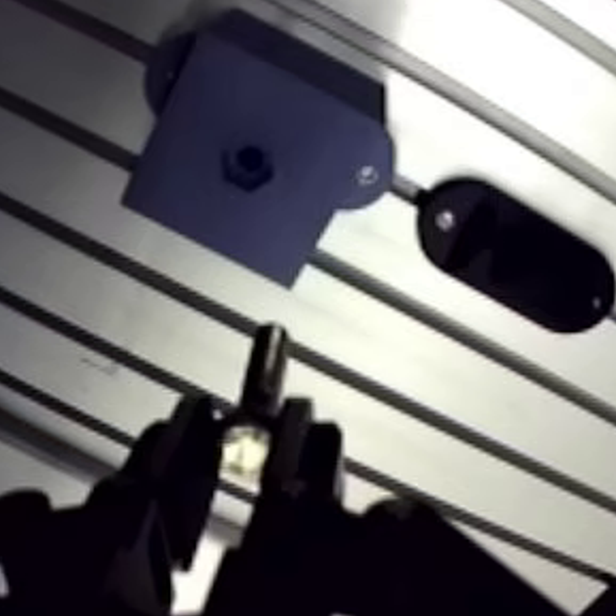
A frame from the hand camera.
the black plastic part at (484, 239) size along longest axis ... 10.3 cm
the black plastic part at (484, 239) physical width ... 4.3 cm
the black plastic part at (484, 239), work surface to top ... 1.8 cm
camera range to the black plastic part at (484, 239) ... 36.4 cm
